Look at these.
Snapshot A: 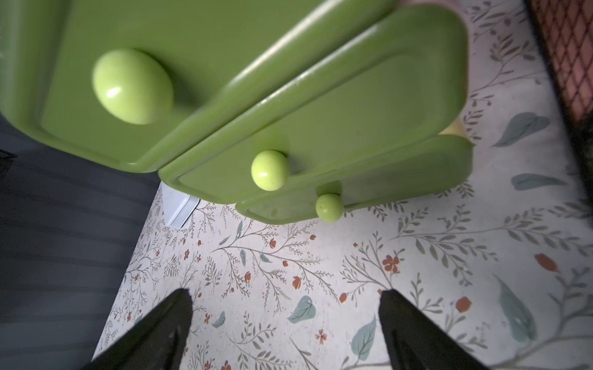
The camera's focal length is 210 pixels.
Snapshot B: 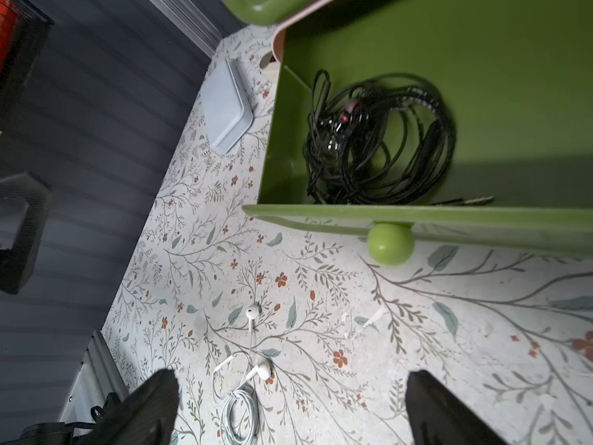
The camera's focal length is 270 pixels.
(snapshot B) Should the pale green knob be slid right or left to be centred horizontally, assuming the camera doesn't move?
left

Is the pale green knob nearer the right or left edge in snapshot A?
left

